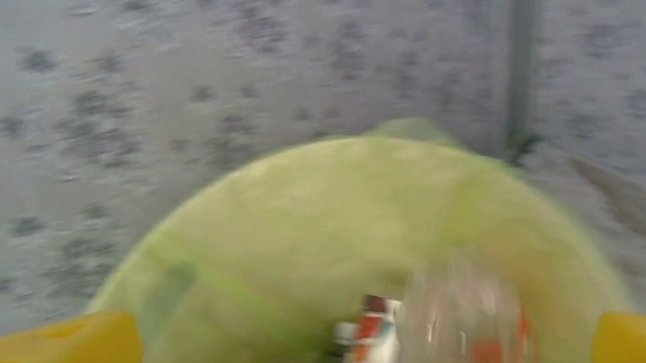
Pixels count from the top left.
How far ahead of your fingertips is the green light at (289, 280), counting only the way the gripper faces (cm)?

Can't see any green light

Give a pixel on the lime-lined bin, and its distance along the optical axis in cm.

(329, 178), 28.6 cm

